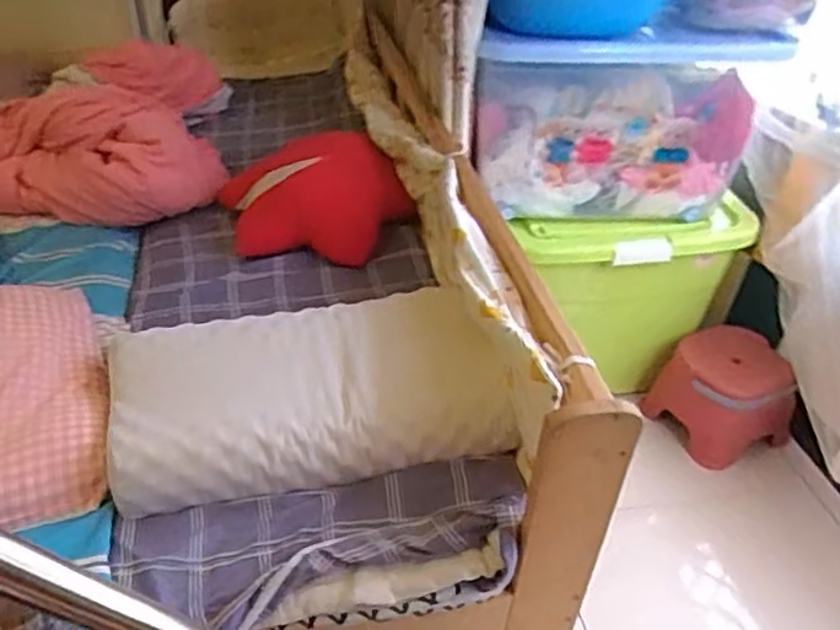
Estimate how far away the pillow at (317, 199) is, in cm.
147.4
